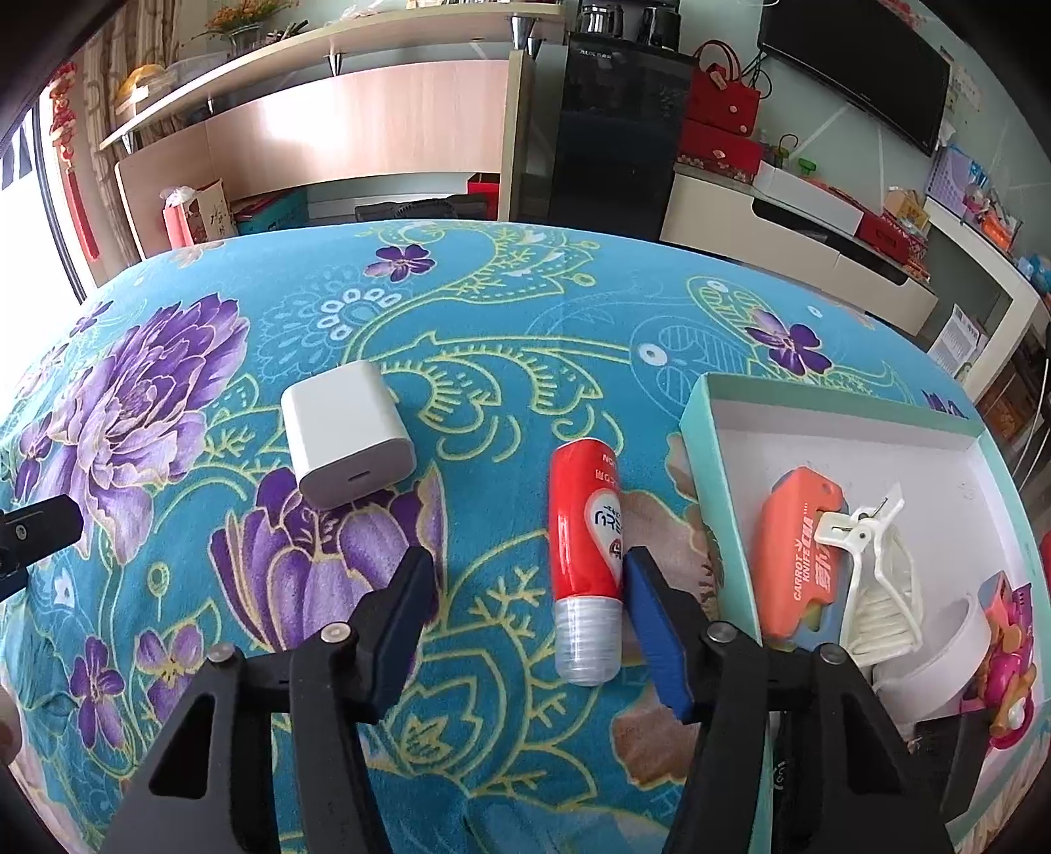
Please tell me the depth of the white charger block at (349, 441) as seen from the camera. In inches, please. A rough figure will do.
about 5 in
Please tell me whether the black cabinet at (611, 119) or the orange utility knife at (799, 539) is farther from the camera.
the black cabinet
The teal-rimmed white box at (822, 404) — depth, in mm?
about 151 mm
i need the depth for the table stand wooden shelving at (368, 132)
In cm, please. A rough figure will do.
about 91 cm
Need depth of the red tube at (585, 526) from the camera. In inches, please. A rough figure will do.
about 4 in
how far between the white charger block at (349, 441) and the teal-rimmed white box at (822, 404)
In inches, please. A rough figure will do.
about 8 in
